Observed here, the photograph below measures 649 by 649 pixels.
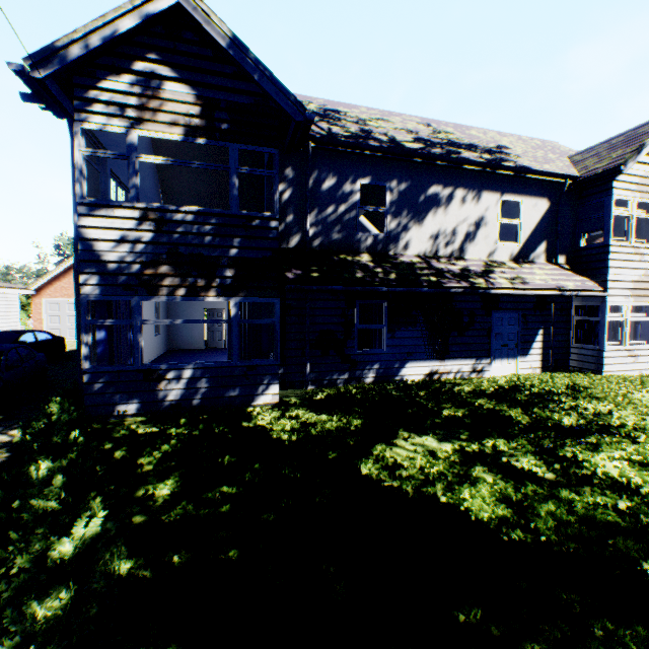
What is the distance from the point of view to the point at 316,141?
8.66 m

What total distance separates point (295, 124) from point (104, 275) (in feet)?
17.5

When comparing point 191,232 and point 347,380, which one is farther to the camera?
point 347,380

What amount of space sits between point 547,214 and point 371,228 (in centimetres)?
2055

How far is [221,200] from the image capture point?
17000mm

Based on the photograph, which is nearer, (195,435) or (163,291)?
(195,435)

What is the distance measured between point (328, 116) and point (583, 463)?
12135mm

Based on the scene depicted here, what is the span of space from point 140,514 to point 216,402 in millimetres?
3580

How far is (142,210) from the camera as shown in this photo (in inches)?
275

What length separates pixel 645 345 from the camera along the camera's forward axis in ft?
37.7

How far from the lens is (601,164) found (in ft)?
35.6

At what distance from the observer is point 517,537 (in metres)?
3.84

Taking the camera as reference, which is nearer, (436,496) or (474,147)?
(436,496)

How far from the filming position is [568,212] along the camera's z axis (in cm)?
1163

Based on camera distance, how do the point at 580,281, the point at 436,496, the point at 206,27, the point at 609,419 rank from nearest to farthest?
the point at 436,496 → the point at 206,27 → the point at 609,419 → the point at 580,281

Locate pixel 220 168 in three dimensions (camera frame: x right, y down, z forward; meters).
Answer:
(-2.37, -3.55, 7.40)

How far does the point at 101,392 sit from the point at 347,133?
950 cm

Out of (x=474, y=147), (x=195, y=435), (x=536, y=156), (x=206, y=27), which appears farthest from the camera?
(x=536, y=156)

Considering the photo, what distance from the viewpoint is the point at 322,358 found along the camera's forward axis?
372 inches

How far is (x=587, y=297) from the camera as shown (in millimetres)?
11375

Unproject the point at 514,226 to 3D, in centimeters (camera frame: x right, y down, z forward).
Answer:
(1150, -592, 1962)

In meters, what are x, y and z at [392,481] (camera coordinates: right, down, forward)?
(1.03, 2.35, 4.88)

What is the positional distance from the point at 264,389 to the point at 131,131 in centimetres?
632
